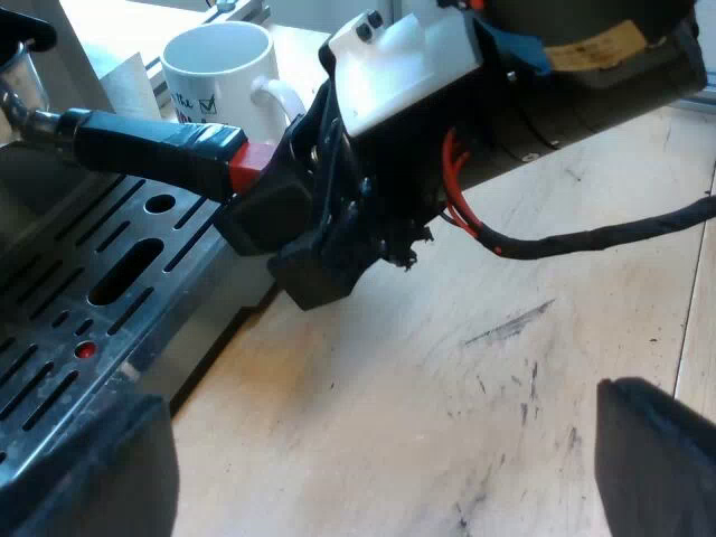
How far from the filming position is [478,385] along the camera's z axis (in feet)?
1.256

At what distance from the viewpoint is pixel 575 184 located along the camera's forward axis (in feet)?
1.655

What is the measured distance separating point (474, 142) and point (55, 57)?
29.6cm

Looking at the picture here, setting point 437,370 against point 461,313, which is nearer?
point 437,370

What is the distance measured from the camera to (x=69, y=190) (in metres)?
0.432

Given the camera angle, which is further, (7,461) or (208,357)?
(208,357)

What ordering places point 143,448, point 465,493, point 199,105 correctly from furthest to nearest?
point 199,105 → point 465,493 → point 143,448

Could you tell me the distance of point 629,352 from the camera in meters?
0.393

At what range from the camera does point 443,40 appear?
0.206 m

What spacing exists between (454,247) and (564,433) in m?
0.154

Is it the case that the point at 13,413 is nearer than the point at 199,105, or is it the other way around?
the point at 13,413

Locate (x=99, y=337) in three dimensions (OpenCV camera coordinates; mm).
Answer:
(-137, 26, 350)

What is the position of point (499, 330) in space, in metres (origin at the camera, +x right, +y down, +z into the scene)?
(0.080, 0.027, 0.410)

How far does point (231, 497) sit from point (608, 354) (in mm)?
224

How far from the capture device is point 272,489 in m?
0.346

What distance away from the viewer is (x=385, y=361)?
0.398 metres

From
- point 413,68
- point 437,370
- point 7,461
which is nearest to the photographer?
point 413,68

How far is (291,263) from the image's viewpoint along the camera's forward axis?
0.199 meters

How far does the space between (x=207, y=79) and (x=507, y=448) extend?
0.307m

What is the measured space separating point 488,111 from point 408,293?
231 millimetres

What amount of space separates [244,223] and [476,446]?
17.5 centimetres

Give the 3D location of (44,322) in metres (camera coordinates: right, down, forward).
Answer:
(-0.169, 0.019, 0.359)

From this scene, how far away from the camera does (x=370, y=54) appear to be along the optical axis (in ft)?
0.721
